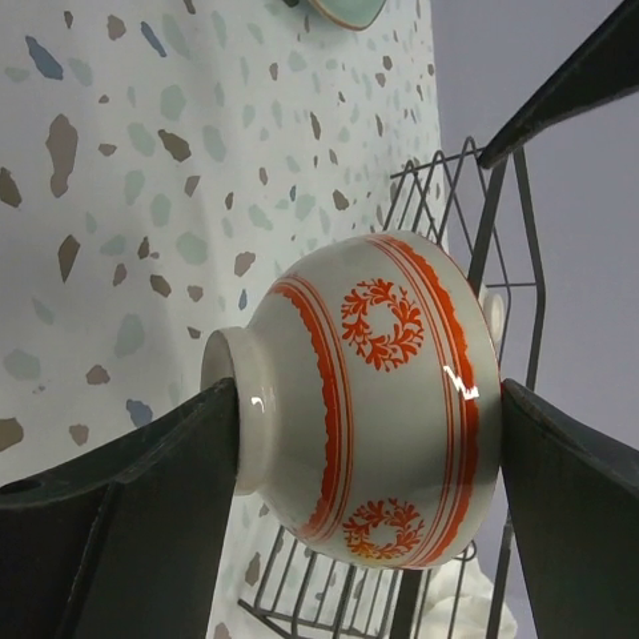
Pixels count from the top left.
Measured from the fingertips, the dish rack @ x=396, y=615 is 15 cm away.
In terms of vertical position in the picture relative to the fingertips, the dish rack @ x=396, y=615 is further down.
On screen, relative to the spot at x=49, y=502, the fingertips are higher.
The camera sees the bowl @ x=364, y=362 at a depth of 13 cm.
